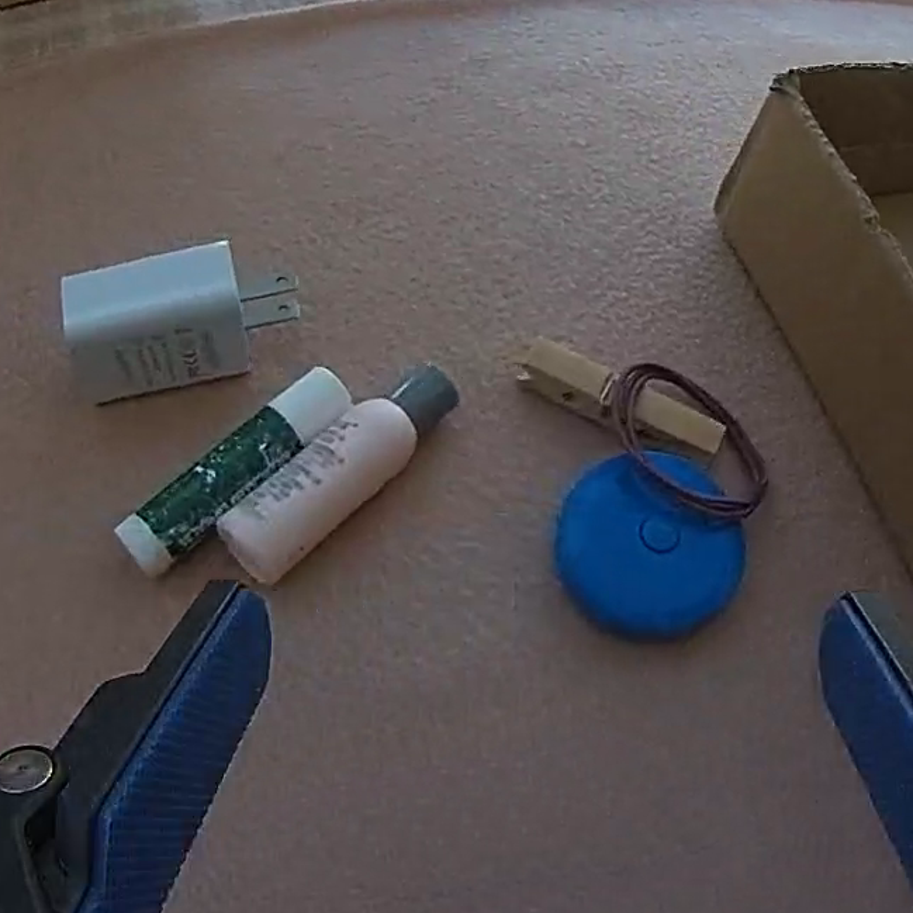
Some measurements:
1. After rotating this photo by 180 degrees, is the small pink bottle @ <358, 455> to the left or right of the blue disc? Answer in JSON.
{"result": "right"}
2. From the camera's view, the space between the small pink bottle @ <358, 455> and the blue disc lies on which side of the small pink bottle @ <358, 455>, right or left? Answer in JSON.
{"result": "right"}
